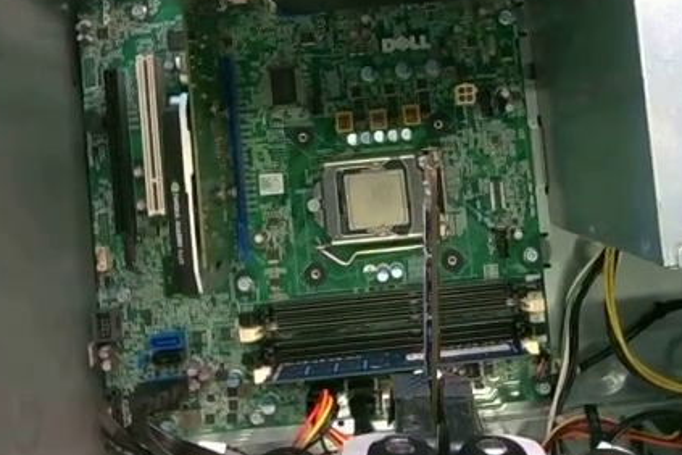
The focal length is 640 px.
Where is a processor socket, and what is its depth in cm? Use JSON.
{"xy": [371, 196], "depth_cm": 34.6}
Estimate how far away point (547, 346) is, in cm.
34.9
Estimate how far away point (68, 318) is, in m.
0.319
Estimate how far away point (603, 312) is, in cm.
35.6
